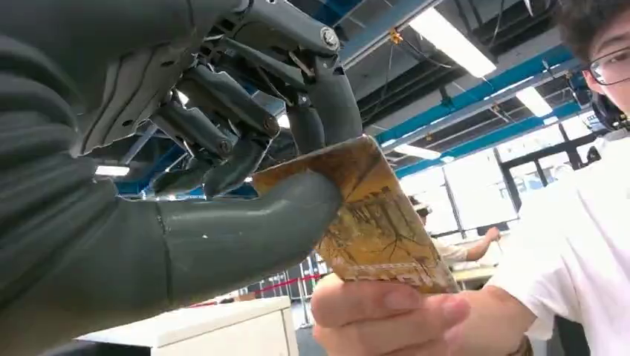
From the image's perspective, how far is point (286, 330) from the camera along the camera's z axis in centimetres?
52.4

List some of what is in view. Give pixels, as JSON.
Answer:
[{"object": "glossy gold-brown patterned card", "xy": [375, 223]}]
